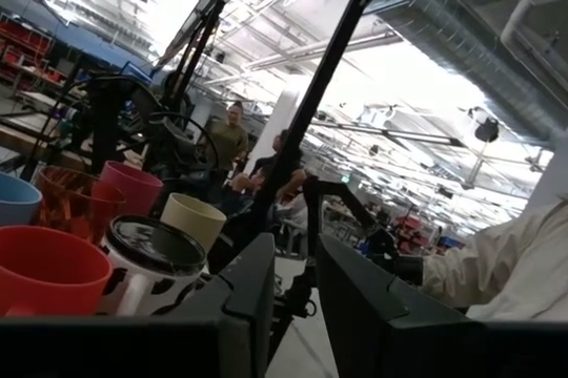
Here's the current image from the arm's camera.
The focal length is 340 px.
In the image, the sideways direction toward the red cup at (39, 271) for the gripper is left.
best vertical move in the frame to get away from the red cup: up
